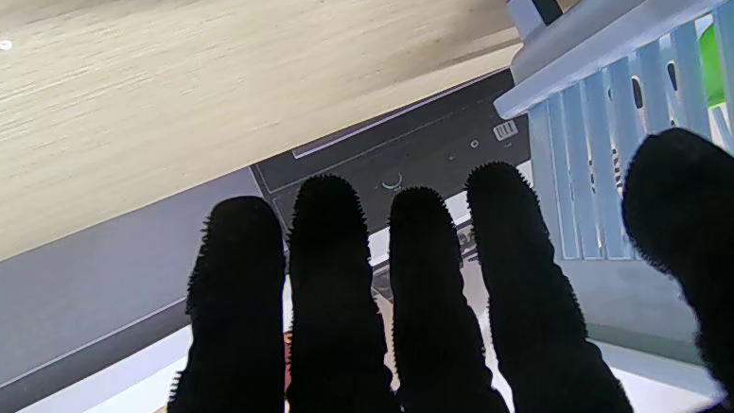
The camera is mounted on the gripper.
Input: Work out whether the spot at pixel 101,146 or the spot at pixel 50,331 is the more distant one.
Output: Looking at the spot at pixel 101,146 and the spot at pixel 50,331, the one further back is the spot at pixel 50,331.
Input: I need to know which of the spot at pixel 547,45 and the spot at pixel 455,72 is farther from the camera.
Output: Given the spot at pixel 547,45 and the spot at pixel 455,72, the farther one from the lens is the spot at pixel 455,72.
Input: Distance of the spot at pixel 559,43 from the lens?
Output: Looking through the camera, the spot at pixel 559,43 is about 25.5 cm away.
Input: what depth is the spot at pixel 329,9 at
Output: The distance between the lens and the spot at pixel 329,9 is 22.4 cm.
Input: How far does the spot at pixel 559,43 sit from the spot at pixel 101,146?
Output: The distance separating the spot at pixel 101,146 and the spot at pixel 559,43 is roughly 24.1 cm.
Input: From where this photo was taken, how far away is the spot at pixel 215,65?
Output: The distance from the camera to the spot at pixel 215,65 is 23.7 cm.
Input: How far from the spot at pixel 547,45 is the spot at pixel 215,65?
Output: The Euclidean distance from the spot at pixel 215,65 to the spot at pixel 547,45 measures 16.7 cm.
